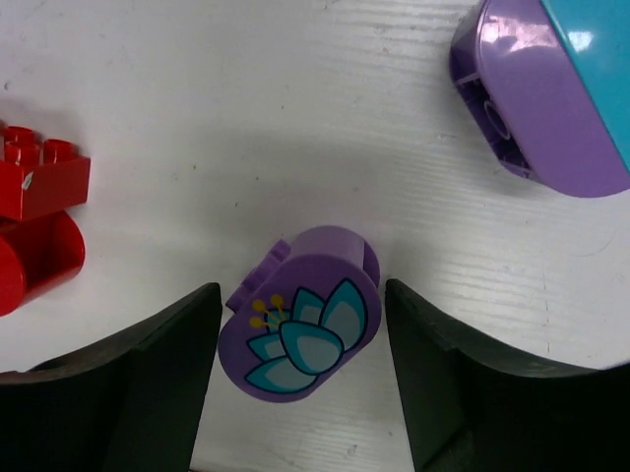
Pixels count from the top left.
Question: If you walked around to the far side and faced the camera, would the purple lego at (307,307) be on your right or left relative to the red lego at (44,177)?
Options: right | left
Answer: left

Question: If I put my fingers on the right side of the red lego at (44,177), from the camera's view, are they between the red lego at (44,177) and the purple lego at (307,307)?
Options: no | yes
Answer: yes

